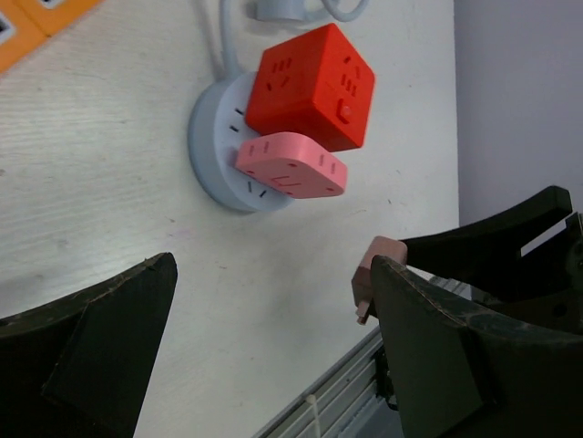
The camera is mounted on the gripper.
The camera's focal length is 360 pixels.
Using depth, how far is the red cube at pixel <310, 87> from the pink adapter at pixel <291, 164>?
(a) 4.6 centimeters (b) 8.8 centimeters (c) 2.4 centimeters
a
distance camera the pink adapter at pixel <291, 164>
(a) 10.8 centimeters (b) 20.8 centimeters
b
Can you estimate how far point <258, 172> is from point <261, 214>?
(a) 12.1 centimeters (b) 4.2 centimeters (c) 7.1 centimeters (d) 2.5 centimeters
c
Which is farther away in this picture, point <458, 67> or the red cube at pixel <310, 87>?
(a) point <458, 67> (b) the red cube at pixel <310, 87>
a
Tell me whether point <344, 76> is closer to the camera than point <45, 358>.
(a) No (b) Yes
a
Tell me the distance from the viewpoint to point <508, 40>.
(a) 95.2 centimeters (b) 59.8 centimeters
b
